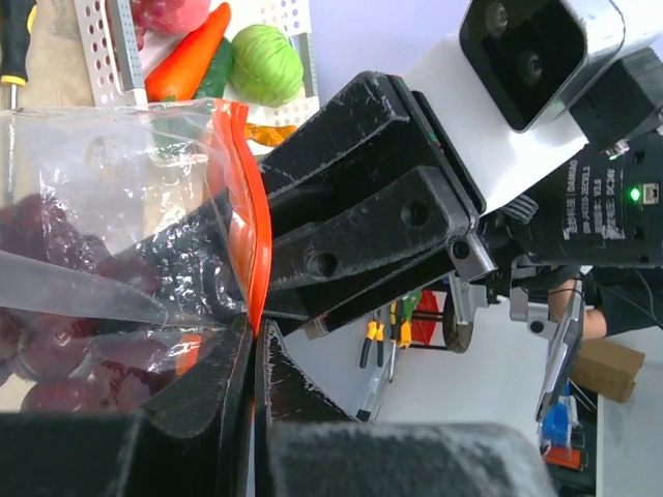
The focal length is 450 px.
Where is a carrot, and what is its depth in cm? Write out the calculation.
Position in the image: (174, 80)
Endpoints: (179, 43), (207, 69)
Size in pixels = √((207 − 179)² + (69 − 43)²) = 38 px
Physical size ≈ 3.8 cm
Depth = focal length × physical size ÷ size in pixels = 450 × 3.8 ÷ 38 = 45.0 cm
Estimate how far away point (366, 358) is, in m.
0.917
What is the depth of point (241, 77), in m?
0.528
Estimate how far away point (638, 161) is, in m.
0.173
